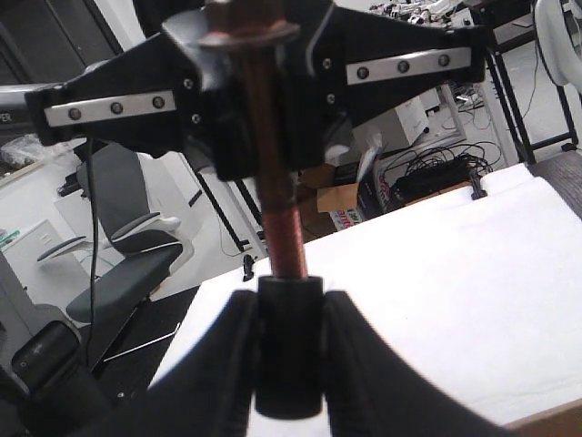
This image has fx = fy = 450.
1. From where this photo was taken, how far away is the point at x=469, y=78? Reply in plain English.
The range from the camera to the point at x=469, y=78 is 17 cm.
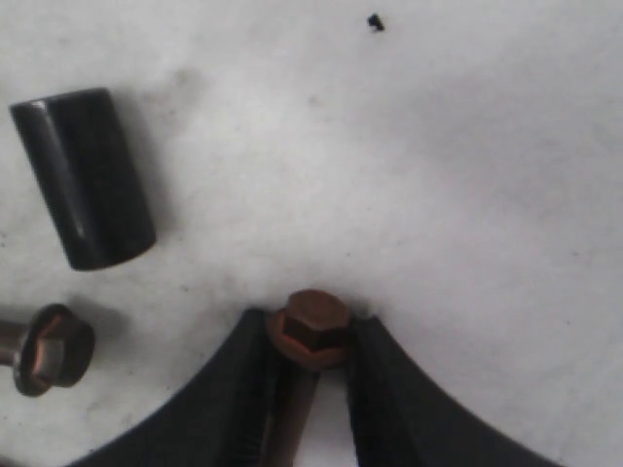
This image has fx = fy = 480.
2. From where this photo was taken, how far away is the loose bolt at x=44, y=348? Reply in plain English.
The range from the camera to the loose bolt at x=44, y=348 is 11 cm.
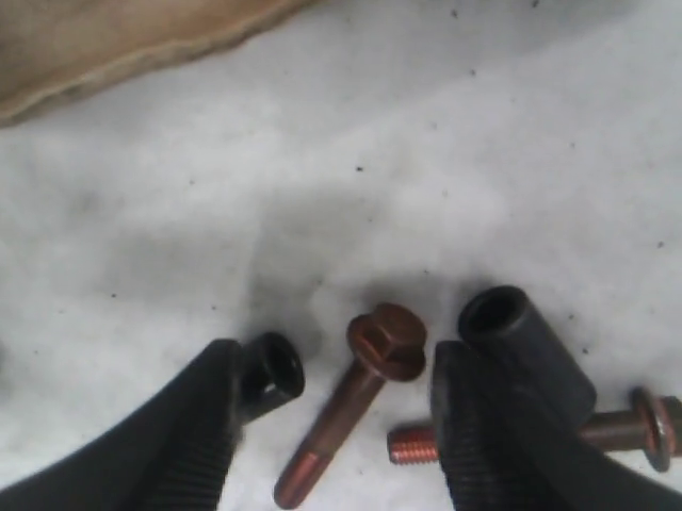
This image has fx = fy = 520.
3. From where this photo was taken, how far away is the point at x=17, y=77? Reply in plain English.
The range from the camera to the point at x=17, y=77 is 11 cm.
